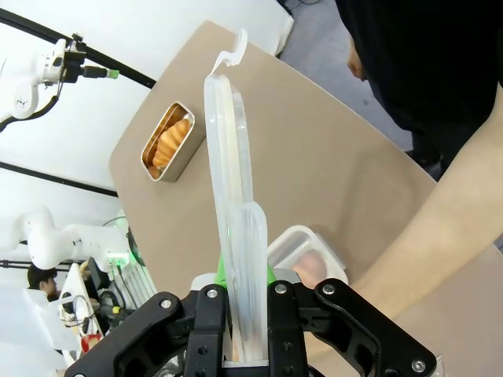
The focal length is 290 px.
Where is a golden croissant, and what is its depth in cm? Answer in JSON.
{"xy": [171, 137], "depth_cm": 66.9}
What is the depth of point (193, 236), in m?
0.623
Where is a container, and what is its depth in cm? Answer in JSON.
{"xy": [177, 111], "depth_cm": 68.7}
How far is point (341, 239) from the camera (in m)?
0.439
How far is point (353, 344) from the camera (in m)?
0.090
